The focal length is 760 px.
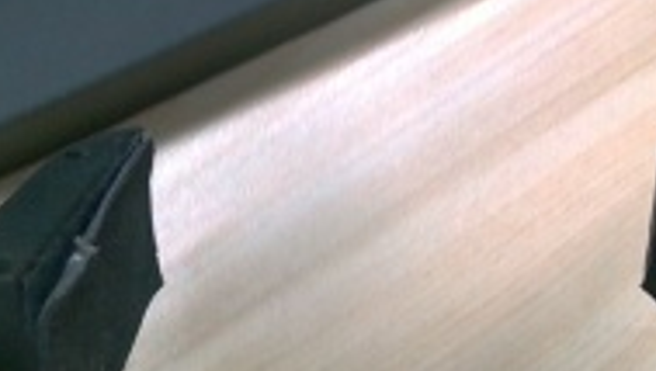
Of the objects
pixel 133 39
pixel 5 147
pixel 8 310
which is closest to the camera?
pixel 8 310

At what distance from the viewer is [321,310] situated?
14.5cm

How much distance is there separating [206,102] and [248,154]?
13mm

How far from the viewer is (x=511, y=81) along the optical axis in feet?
0.51

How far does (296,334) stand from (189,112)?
4.8cm

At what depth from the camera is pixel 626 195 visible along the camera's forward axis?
0.506ft

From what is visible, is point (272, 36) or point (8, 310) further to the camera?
point (272, 36)

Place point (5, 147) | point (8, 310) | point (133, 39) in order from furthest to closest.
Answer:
point (133, 39) → point (5, 147) → point (8, 310)

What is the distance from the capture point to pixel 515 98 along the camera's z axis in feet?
0.51

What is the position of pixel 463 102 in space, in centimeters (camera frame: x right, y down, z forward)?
(2.8, -1.7, 15.4)

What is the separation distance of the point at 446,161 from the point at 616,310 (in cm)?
4.4

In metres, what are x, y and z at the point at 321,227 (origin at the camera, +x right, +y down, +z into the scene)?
(-0.001, 0.008, 0.147)

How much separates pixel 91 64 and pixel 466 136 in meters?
0.08

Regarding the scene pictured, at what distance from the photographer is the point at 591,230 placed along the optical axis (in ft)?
0.50

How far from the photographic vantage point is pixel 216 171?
0.481 feet

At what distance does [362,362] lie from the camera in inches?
5.67

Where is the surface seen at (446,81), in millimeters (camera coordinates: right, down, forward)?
(24, -22, 154)

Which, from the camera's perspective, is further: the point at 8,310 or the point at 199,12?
the point at 199,12

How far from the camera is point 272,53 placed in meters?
0.15

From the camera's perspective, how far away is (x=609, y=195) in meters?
0.15
